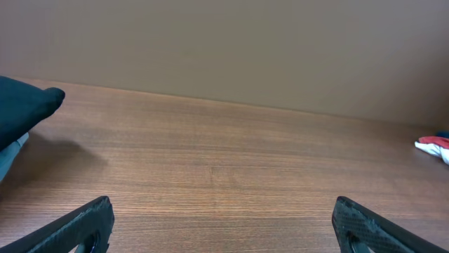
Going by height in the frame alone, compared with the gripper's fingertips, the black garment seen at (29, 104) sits higher.
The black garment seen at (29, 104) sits 28.6 centimetres from the gripper's fingertips.
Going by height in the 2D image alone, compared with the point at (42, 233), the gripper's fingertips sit higher.
